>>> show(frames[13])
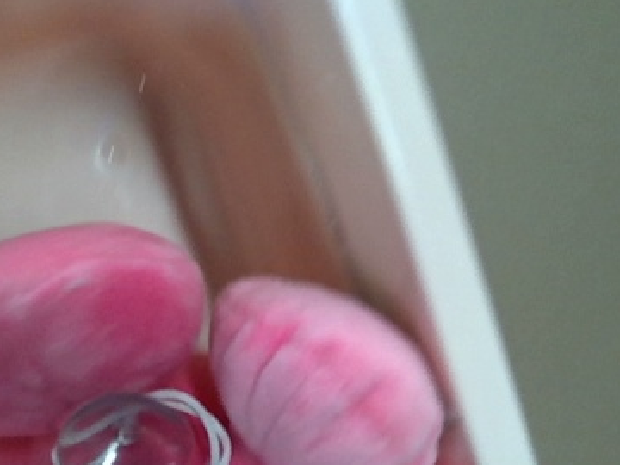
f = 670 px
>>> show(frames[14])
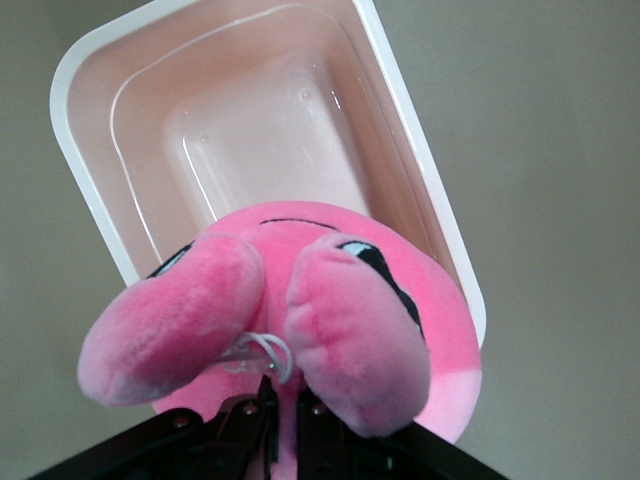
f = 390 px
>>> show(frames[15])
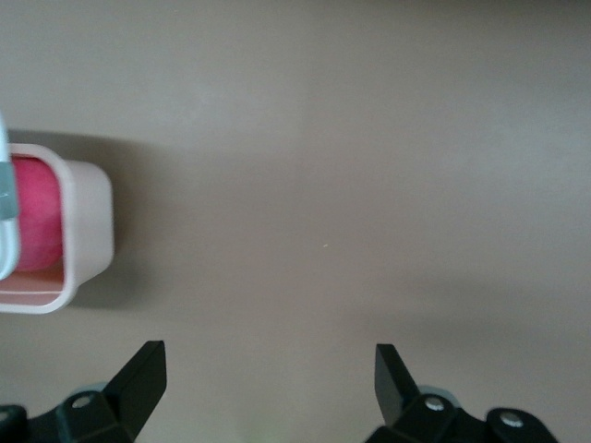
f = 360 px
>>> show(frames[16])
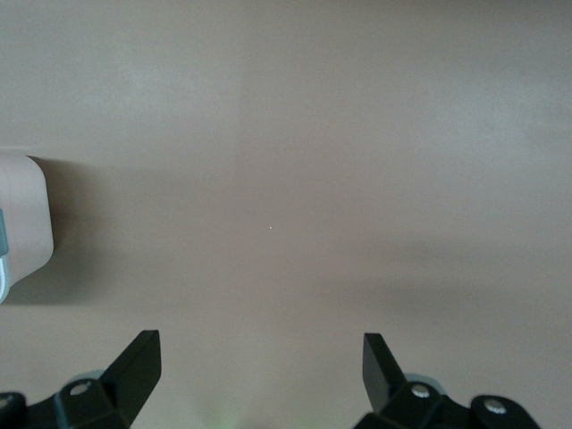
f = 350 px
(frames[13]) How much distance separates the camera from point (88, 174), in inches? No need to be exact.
10 inches
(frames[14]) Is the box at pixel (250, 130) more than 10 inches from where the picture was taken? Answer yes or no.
yes
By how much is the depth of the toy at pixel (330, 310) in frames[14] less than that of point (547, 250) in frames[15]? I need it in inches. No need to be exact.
18 inches
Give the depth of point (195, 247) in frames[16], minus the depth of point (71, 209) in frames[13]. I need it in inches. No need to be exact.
14 inches
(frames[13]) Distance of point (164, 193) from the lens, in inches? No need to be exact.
10 inches
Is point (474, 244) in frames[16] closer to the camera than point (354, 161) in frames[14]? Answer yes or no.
no
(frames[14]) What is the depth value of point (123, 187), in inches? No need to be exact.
12 inches
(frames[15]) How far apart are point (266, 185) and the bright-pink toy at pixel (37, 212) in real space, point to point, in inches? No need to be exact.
13 inches
